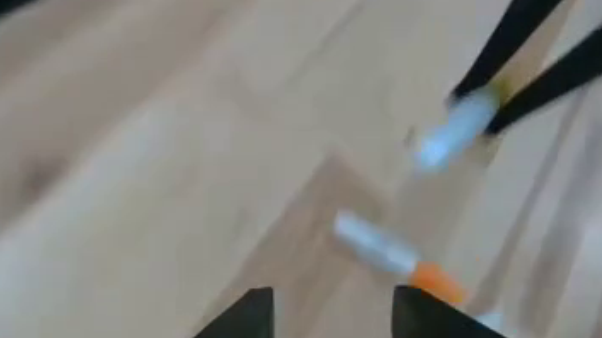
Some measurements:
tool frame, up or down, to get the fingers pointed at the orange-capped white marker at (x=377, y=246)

down

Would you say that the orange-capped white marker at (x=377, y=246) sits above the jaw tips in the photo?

yes

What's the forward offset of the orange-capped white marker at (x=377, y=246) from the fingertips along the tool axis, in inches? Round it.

7

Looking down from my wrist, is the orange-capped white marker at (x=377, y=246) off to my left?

no

